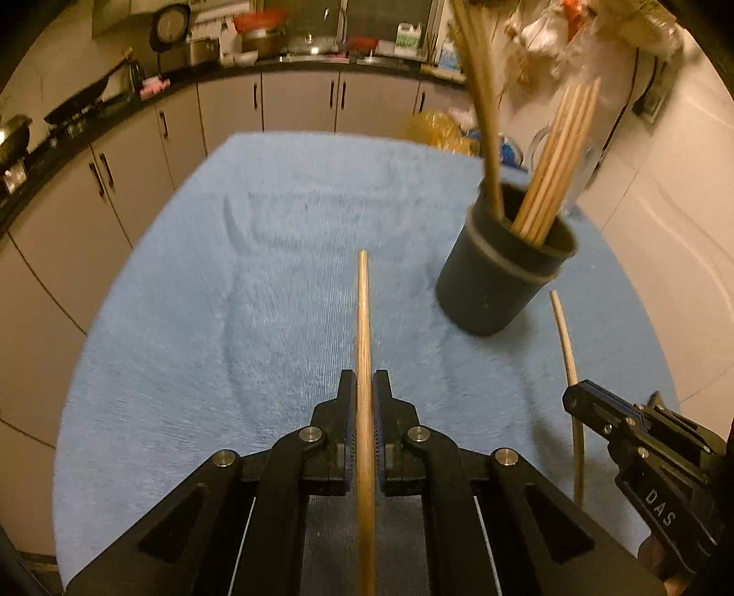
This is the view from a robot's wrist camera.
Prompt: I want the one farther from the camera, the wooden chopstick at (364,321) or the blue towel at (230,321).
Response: The blue towel

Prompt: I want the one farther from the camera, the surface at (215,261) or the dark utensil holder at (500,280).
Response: The surface at (215,261)

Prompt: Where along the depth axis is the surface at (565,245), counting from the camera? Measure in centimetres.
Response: 16 centimetres

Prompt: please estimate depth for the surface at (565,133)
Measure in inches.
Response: 6 inches

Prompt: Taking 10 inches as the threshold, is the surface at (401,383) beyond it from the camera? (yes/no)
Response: No

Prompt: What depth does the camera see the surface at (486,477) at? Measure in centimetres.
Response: 6 centimetres

